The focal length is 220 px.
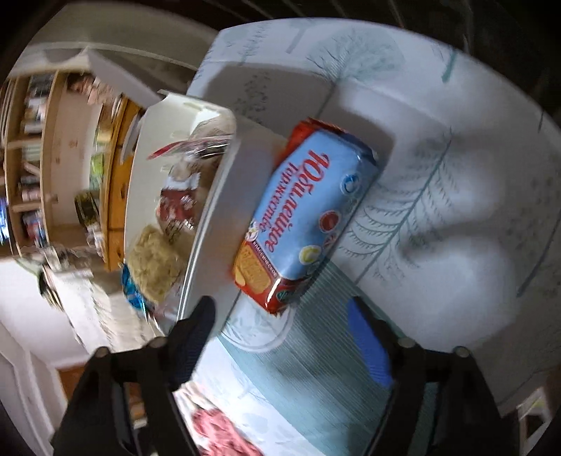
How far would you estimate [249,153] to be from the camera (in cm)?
12.9

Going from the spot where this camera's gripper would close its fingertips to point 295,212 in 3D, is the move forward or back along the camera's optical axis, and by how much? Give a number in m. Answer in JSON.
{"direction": "forward", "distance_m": 0.022}

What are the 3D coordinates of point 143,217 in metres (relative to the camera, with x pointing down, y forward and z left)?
(-0.045, 0.341, 0.256)

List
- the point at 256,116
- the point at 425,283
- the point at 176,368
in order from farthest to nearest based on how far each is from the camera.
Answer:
the point at 256,116, the point at 425,283, the point at 176,368

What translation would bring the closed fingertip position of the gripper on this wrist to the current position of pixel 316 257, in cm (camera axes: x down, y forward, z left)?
(-2.5, 3.1, -2.6)

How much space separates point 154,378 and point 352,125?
20.4cm

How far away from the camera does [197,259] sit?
0.524 feet

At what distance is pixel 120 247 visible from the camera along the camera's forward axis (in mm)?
1066

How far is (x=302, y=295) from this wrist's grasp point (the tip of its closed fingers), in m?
0.082

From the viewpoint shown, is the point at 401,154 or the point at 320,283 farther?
the point at 320,283

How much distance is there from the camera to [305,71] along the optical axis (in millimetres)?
173

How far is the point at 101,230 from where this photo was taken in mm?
1028

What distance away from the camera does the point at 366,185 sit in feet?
0.472

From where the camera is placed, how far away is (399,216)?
0.144 m

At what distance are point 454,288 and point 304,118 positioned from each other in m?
0.198

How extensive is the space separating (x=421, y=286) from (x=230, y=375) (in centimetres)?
33.4

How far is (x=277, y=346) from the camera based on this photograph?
23.5 cm

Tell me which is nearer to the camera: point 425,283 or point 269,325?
point 425,283

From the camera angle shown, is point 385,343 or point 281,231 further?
point 281,231

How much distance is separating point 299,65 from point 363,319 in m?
0.242

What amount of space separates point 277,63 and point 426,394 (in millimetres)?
386

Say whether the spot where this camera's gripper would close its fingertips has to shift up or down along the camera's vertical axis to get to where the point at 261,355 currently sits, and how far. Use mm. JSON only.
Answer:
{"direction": "down", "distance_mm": 115}

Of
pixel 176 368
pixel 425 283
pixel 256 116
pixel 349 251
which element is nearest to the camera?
pixel 176 368

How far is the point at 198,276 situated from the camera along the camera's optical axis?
6.87 inches

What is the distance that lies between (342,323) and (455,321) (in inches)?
4.07

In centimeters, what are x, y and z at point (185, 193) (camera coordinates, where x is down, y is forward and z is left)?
(-4.7, 18.9, 9.2)

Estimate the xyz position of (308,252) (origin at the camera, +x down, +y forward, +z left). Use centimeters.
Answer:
(0.8, 15.4, -1.9)
